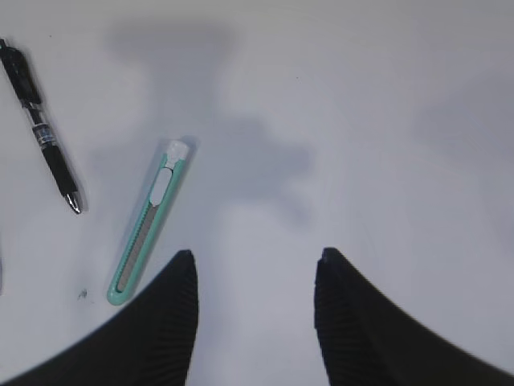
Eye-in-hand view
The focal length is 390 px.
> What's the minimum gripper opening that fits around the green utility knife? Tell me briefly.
1.7 centimetres
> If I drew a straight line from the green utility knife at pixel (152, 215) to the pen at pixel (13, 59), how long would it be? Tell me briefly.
Close to 15.9 centimetres.
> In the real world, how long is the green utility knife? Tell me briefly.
It comes to about 12.8 centimetres.
